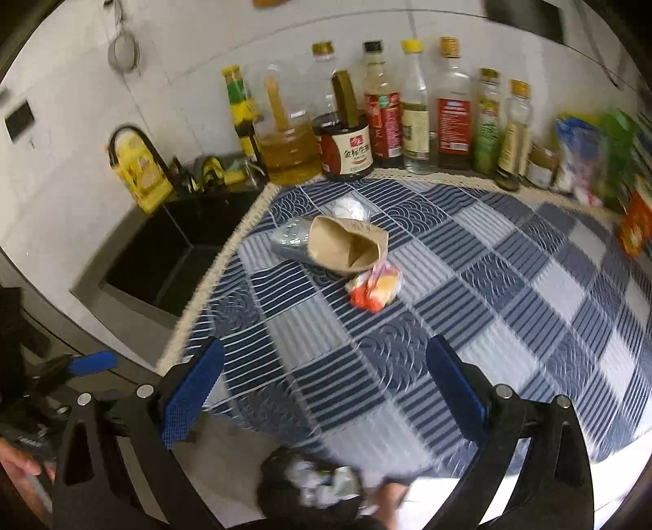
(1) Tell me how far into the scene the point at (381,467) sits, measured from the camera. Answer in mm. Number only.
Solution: 168
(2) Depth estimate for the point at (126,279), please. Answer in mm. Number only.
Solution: 543
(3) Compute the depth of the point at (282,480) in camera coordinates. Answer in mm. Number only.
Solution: 454
